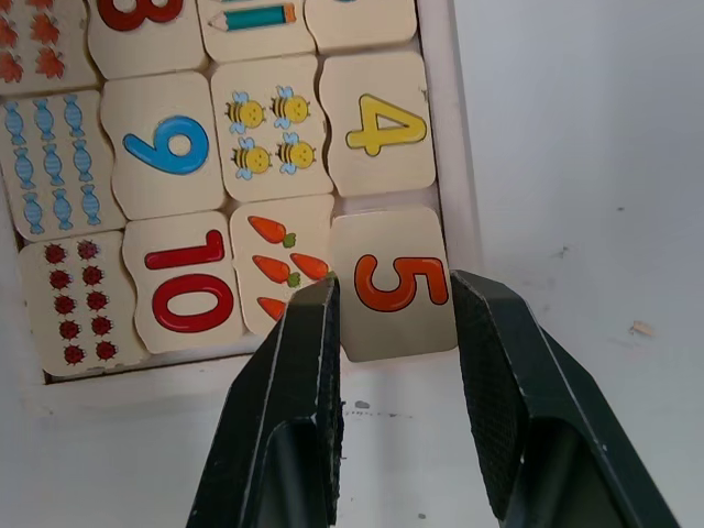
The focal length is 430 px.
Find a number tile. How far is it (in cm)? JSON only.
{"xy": [389, 263], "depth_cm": 10.0}
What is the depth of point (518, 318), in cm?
7.5
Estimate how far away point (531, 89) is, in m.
0.12
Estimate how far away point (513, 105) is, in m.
0.12
